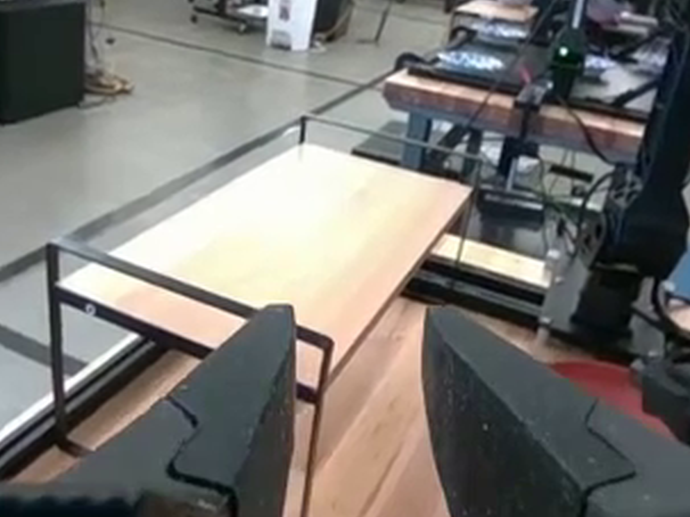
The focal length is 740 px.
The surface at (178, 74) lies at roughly 4740 millimetres from the camera.
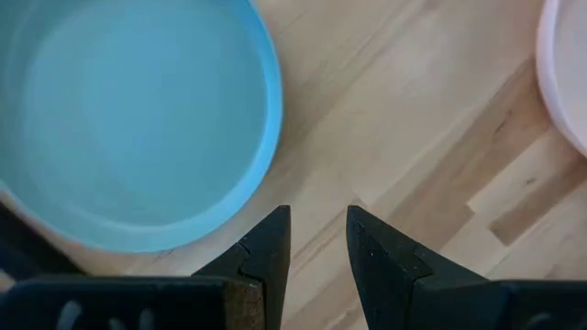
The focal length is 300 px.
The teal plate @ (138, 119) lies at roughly 191 millimetres from the camera.
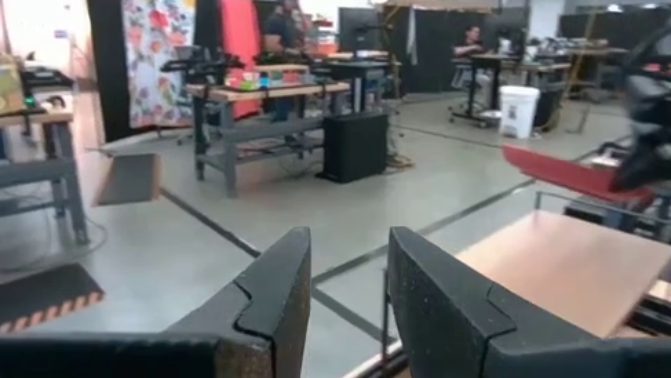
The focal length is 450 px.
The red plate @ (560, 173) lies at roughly 587 millimetres from the camera.
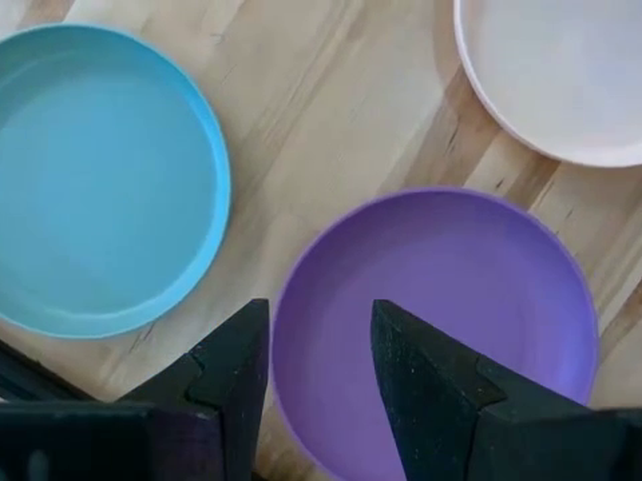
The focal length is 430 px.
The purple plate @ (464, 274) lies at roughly 284 millimetres from the camera.
